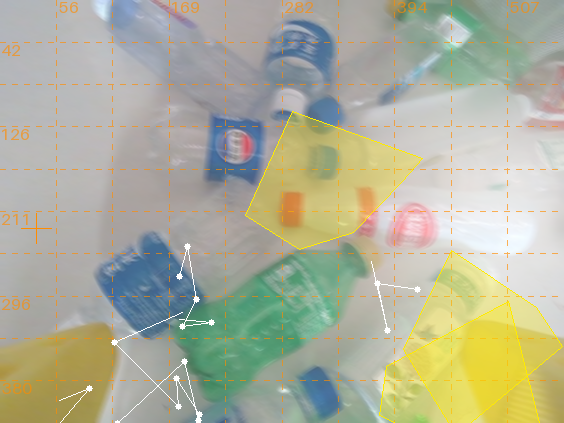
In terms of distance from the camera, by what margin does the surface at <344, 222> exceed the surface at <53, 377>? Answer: 20.9cm.
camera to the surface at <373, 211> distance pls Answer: 27.4cm.
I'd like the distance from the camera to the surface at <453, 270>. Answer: 27.9cm.
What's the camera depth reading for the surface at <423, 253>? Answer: 31.8cm.
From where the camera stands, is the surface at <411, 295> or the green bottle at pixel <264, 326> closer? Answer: The green bottle at pixel <264, 326>.
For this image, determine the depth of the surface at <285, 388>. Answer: 23.3cm.
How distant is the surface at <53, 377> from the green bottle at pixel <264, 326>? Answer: 16.0cm.
